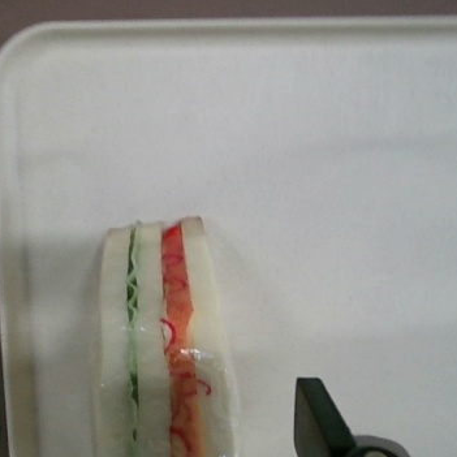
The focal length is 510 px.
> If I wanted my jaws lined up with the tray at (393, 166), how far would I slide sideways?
Right: 11.7 cm
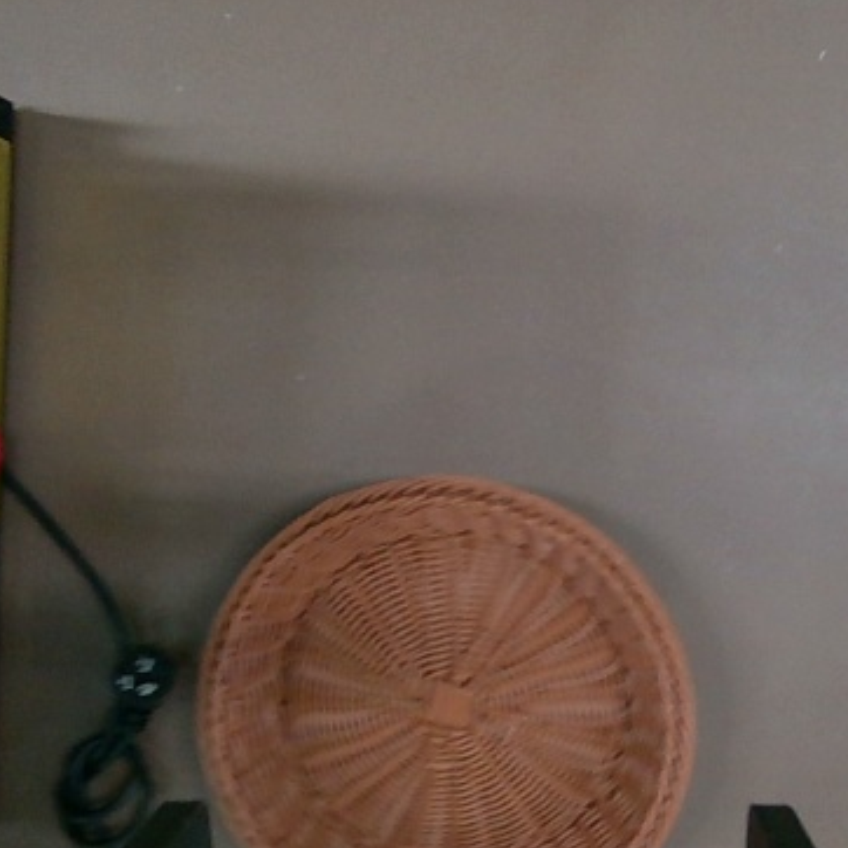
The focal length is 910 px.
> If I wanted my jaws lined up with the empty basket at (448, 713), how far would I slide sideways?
Left: 5.2 cm
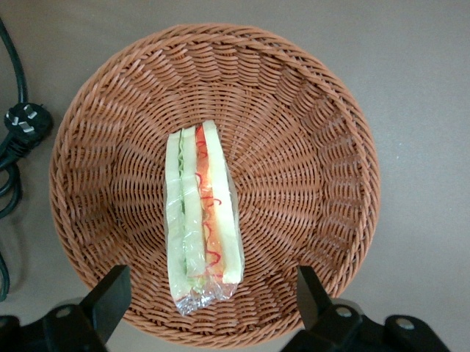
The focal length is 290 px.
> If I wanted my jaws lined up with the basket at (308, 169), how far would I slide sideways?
Right: 8.5 cm
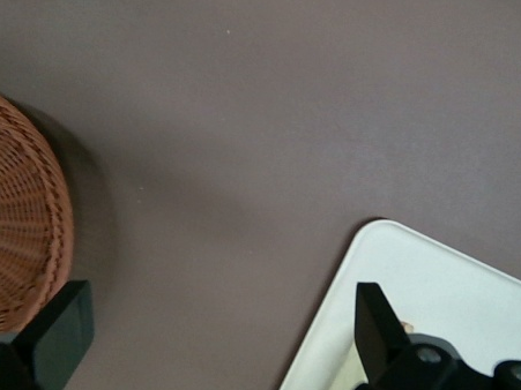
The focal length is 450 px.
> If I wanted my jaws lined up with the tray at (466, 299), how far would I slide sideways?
Right: 22.8 cm
